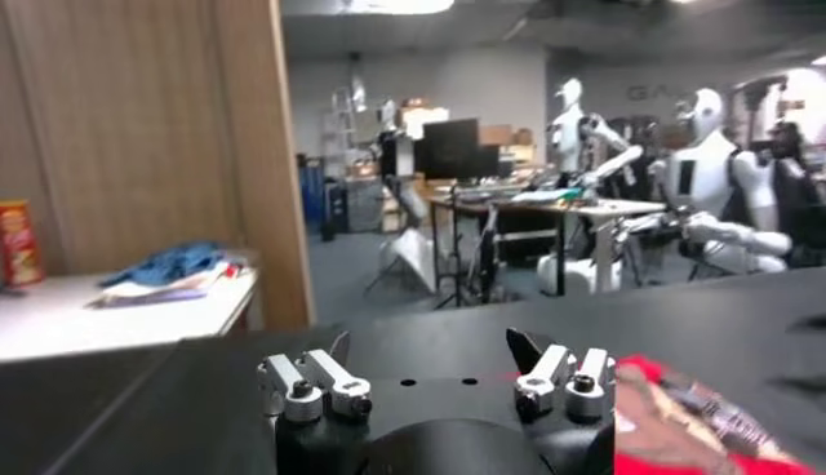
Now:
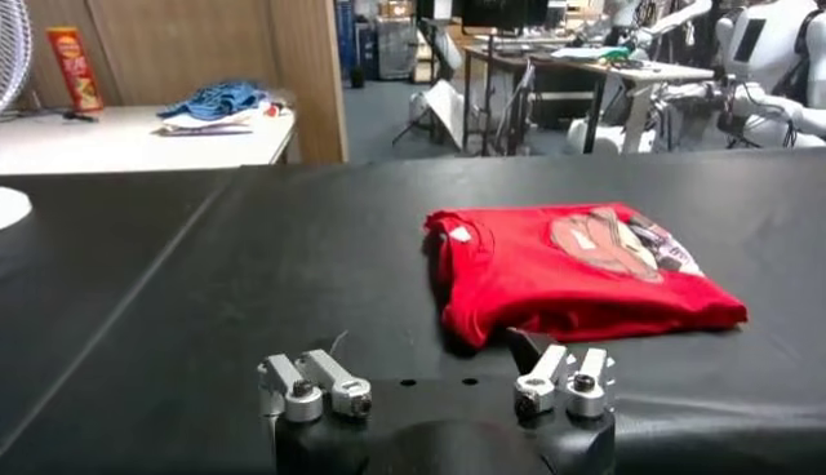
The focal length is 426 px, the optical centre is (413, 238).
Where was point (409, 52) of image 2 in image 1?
[376, 205]
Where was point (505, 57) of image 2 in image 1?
[468, 204]
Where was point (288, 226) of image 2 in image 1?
[226, 422]
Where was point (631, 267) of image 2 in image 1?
[690, 455]
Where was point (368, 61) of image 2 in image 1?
[338, 216]
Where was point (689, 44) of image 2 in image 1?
[631, 184]
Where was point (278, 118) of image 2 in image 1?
[236, 278]
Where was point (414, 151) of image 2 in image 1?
[386, 300]
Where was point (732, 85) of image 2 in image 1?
[685, 216]
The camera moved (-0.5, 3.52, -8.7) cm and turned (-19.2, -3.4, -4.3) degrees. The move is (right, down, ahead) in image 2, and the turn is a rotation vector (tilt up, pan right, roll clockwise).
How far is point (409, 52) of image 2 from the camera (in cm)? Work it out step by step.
Match in image 1: (376, 205)
Lens distortion: small
Without the rotation = (376, 205) rotated by (19.2, 3.4, 4.3) degrees = (408, 50)
Parallax in y = 50 - 52 = -2 px, too small to triangulate
Estimated depth ≈ 575.0 cm
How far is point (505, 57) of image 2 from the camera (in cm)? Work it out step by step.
Match in image 1: (468, 204)
Lens distortion: small
Without the rotation = (468, 204) rotated by (19.2, 3.4, 4.3) degrees = (509, 55)
Parallax in x = 509 - 505 = 4 px, too small to triangulate
Estimated depth ≈ 239.9 cm
